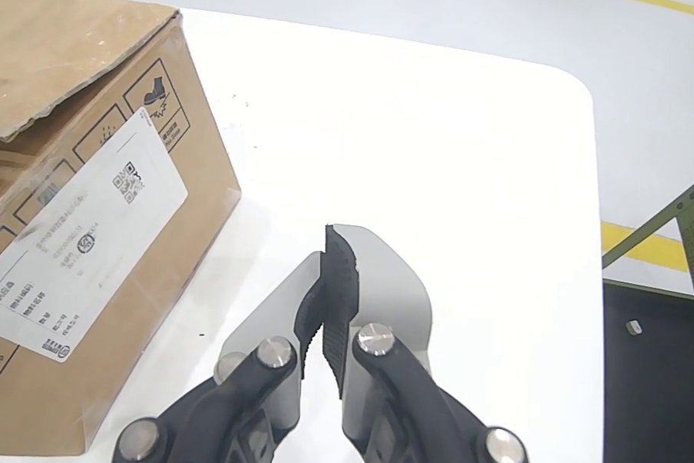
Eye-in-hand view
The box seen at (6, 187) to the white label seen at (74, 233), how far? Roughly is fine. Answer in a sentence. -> The segment joining the box seen at (6, 187) and the white label seen at (74, 233) has a length of 4 centimeters.
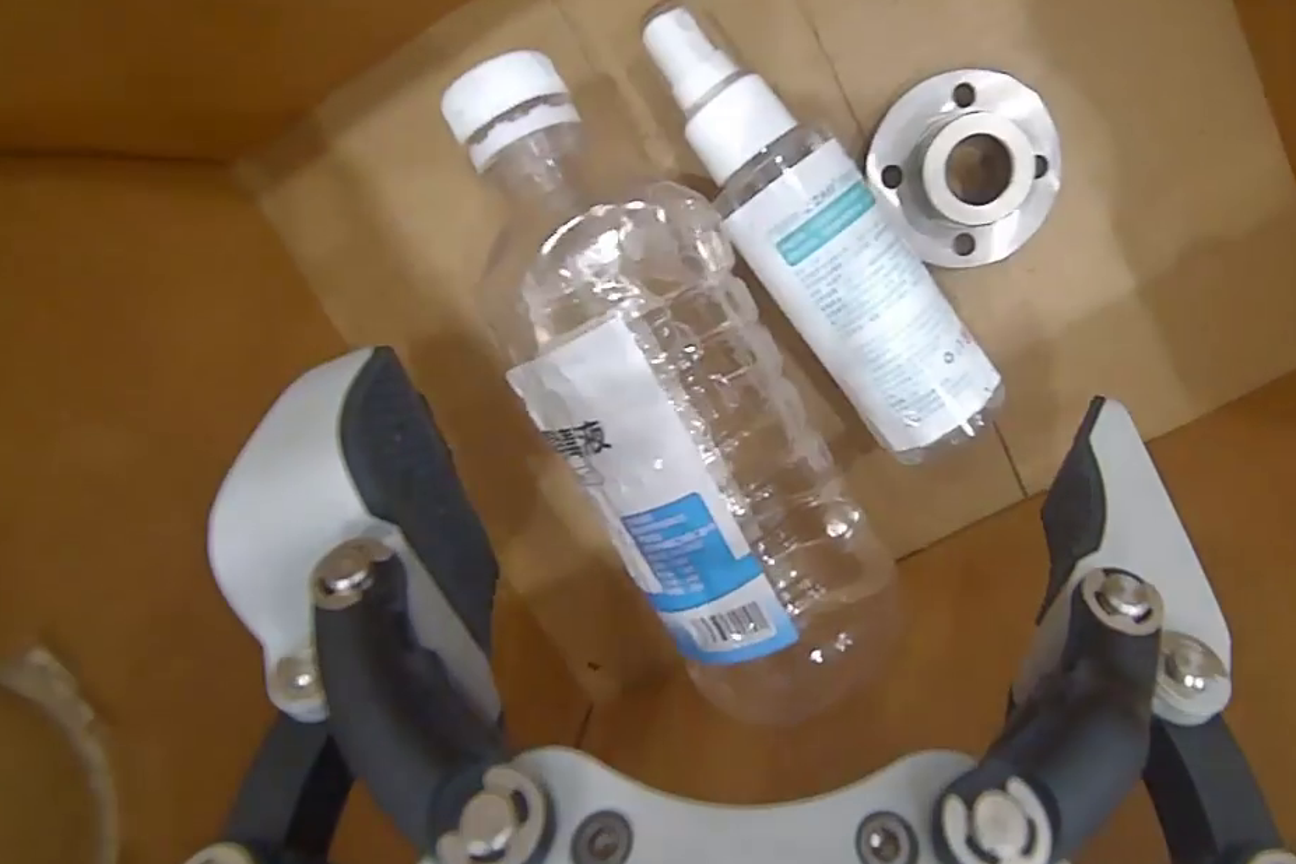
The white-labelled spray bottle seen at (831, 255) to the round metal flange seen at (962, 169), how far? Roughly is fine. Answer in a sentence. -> The segment joining the white-labelled spray bottle seen at (831, 255) and the round metal flange seen at (962, 169) has a length of 6 centimeters.
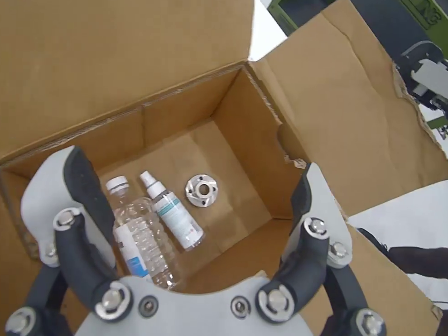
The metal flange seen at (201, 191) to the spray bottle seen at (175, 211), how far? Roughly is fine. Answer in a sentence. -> The segment joining the metal flange seen at (201, 191) and the spray bottle seen at (175, 211) has a length of 6 centimeters.
